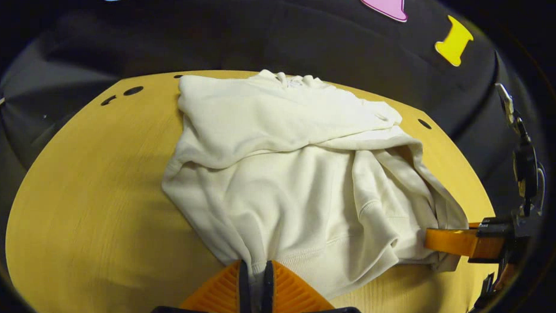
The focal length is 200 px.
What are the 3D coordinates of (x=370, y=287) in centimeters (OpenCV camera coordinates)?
(9.4, 13.6, 12.6)

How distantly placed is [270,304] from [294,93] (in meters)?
0.366

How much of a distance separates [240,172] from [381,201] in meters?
0.165

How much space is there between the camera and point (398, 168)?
0.241 metres

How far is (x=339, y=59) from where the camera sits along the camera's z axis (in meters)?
0.429

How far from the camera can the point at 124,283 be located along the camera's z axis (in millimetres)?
94

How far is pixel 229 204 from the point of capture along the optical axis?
17.3 centimetres

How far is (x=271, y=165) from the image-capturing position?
0.216 metres

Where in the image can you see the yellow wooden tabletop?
[85, 218]

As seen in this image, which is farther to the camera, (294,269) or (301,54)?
(301,54)

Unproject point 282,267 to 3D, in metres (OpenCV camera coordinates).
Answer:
(0.005, 0.088, 0.114)

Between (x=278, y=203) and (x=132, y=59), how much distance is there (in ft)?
1.877

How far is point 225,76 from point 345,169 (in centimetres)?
38.0

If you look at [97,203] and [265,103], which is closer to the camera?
[97,203]

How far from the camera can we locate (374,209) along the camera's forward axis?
0.550 ft

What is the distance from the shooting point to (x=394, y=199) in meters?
0.191

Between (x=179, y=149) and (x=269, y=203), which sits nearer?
(x=269, y=203)

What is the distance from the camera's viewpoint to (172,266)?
12.4 centimetres
